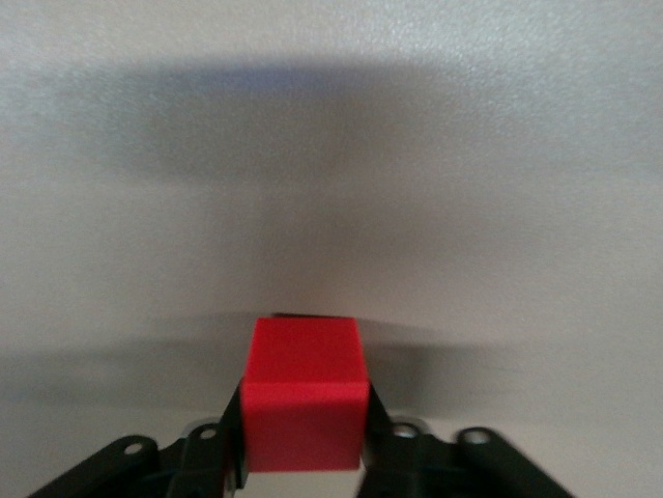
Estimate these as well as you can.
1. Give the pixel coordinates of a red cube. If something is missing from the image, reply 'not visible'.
(305, 394)
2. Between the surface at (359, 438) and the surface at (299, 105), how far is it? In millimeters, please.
103 millimetres
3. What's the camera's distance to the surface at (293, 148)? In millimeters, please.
123 millimetres
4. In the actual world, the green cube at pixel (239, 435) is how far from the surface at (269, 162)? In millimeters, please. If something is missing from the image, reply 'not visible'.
not visible
